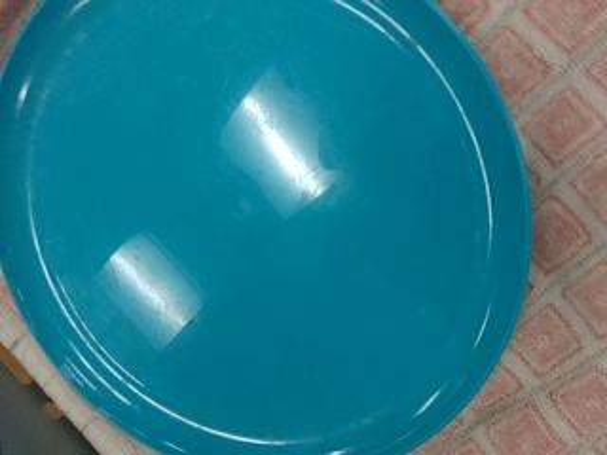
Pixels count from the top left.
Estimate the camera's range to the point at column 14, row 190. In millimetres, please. Roughly 201mm.
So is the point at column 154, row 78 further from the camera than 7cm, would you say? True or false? true
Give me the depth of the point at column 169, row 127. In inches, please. I'd say 7.2in.
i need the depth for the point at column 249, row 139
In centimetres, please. It's 17.7cm away.
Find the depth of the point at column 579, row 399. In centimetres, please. Roughly 16.7cm.
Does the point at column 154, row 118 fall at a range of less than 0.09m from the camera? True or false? false
